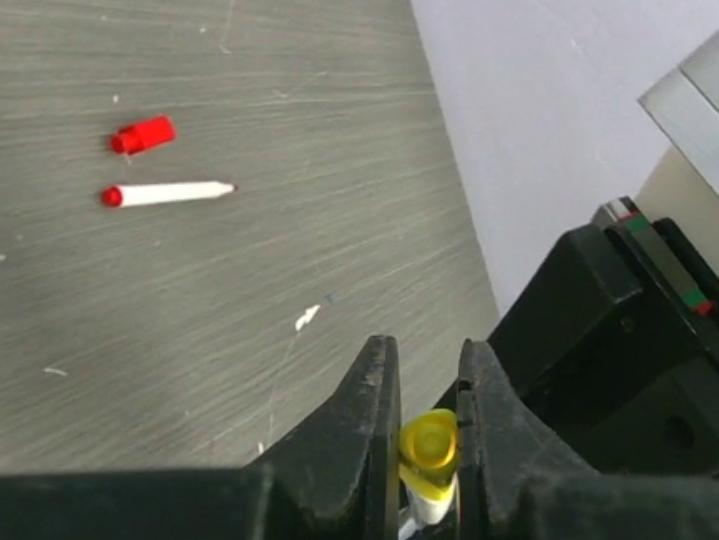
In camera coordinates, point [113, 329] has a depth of 336 millimetres.
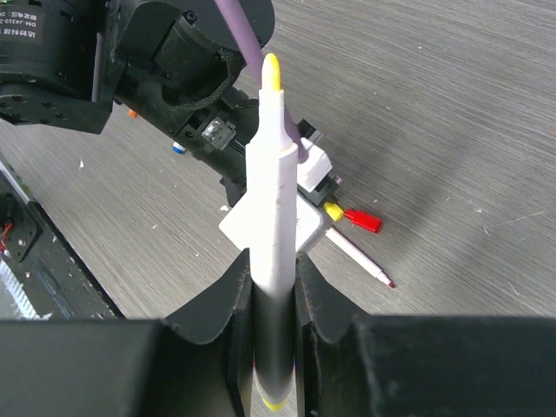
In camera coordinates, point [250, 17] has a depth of 185 millimetres.
